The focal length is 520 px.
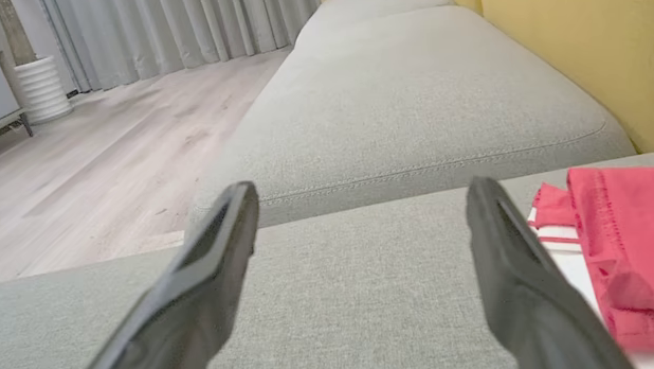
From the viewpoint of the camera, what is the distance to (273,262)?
0.39 m

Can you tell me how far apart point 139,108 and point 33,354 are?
2.75m

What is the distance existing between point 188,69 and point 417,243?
369.2 cm

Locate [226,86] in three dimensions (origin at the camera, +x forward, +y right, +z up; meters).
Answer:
(2.909, -0.555, 0.548)

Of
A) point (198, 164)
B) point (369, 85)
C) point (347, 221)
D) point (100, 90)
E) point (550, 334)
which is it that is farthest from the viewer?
point (100, 90)

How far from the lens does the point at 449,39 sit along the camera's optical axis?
0.99 m

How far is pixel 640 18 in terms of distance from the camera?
1.779ft

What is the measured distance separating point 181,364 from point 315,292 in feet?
0.88

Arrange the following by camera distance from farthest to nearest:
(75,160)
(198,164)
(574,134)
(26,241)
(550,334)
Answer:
(75,160) > (198,164) > (26,241) > (574,134) > (550,334)

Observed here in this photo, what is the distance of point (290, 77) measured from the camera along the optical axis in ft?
3.46

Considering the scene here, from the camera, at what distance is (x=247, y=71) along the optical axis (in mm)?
3174

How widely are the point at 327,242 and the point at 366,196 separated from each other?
19.7cm

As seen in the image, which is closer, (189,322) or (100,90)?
(189,322)

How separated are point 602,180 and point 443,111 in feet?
1.29

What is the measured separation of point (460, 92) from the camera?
69.4 cm

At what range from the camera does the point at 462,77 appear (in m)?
0.75

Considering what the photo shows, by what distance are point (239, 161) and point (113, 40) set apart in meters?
3.50

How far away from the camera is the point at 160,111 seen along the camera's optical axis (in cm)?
274.8

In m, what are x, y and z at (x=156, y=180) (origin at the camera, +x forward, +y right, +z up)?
(1.769, -0.567, 0.015)

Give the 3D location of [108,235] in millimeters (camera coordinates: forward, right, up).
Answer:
(1458, -592, -137)

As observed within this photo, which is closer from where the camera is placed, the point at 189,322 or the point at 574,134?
the point at 189,322

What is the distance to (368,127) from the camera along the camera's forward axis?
663 mm
